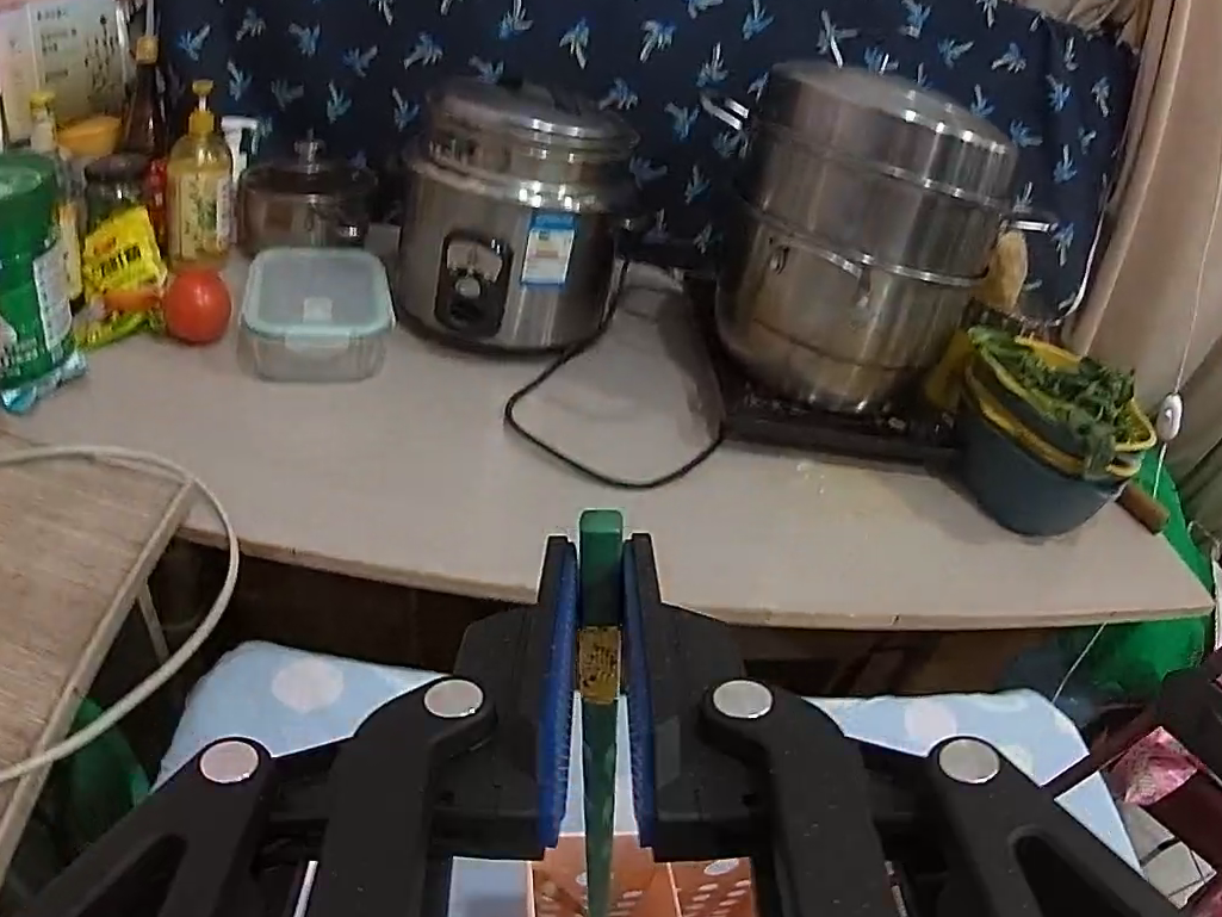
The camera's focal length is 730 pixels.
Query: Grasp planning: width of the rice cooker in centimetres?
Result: 22.3
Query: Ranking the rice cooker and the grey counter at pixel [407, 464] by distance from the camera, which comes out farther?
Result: rice cooker
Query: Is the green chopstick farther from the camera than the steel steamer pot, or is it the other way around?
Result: steel steamer pot
